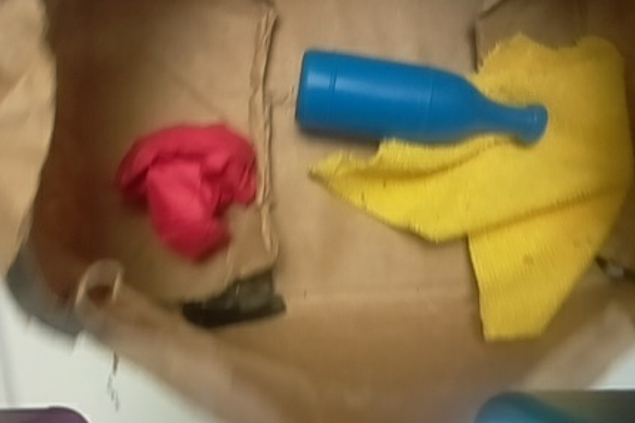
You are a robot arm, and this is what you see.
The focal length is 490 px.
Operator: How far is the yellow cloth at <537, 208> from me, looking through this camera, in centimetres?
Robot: 23.1
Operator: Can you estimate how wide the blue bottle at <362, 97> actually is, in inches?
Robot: 1.3
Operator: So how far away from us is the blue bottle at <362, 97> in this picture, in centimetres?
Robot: 21.8
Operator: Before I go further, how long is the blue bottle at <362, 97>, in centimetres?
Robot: 11.9
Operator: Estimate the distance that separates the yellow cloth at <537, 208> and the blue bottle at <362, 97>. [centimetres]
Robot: 10.1
